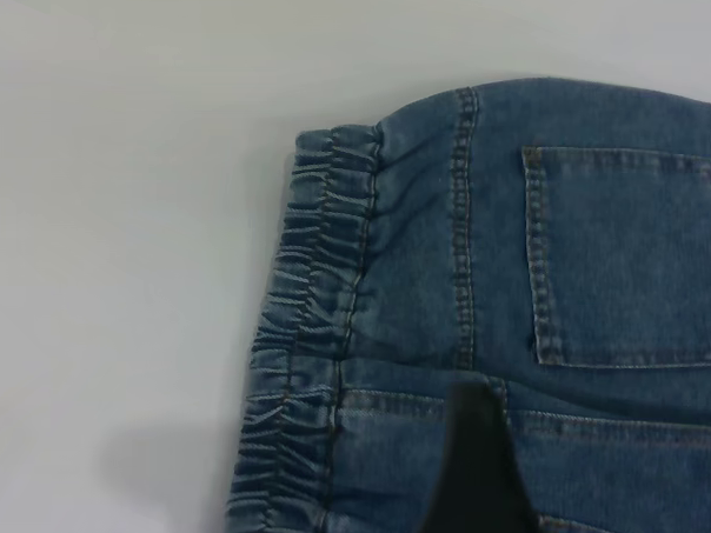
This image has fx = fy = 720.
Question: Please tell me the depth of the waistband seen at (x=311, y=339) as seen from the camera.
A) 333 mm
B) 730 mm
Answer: A

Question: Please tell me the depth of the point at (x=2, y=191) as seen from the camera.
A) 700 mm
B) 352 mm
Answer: B

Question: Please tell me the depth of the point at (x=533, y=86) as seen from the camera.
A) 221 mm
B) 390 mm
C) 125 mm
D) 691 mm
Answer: B

